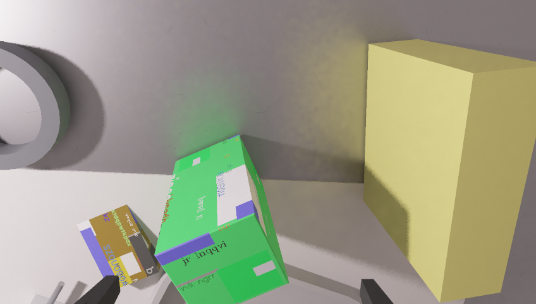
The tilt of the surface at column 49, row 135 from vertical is 90 deg.
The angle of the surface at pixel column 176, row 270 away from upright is 90 deg.
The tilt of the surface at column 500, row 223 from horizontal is 0 deg.
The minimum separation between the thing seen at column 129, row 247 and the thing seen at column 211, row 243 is 2.5 inches.
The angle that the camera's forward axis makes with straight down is 24 deg.
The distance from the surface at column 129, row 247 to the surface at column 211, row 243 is 7.2 inches.
